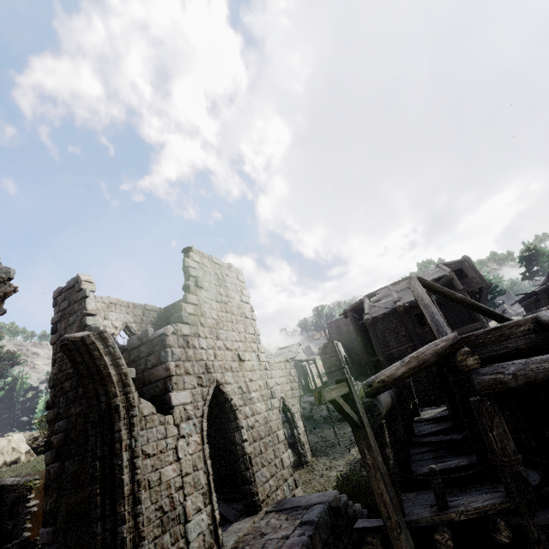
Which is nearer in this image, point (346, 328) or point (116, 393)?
point (116, 393)

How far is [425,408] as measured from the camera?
674 inches

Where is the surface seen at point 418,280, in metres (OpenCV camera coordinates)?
(6.76, 0.26, 12.92)

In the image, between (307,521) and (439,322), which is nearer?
(307,521)

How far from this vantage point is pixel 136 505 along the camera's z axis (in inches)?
218

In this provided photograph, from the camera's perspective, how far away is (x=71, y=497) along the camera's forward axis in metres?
8.30

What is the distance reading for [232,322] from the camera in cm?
1199

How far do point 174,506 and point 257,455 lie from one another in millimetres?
3801

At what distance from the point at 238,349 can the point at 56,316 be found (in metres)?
7.58

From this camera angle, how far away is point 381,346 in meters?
20.8

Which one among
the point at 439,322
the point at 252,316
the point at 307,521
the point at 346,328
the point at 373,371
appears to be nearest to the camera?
the point at 307,521

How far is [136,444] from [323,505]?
5.38 metres

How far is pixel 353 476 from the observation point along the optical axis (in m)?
11.3

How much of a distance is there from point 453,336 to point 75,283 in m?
13.3

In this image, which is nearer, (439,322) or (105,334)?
(105,334)

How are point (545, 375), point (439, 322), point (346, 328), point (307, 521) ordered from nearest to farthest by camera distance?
point (545, 375) < point (307, 521) < point (439, 322) < point (346, 328)

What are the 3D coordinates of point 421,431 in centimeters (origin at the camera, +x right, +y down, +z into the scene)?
(638, 679, 1191)

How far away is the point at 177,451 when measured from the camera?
703cm

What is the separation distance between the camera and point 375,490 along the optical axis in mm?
4891

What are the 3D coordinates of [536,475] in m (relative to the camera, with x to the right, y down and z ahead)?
(5.44, 4.18, 5.70)

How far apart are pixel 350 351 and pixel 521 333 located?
127 feet

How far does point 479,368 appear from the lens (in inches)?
225

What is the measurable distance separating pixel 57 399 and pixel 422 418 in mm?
16215
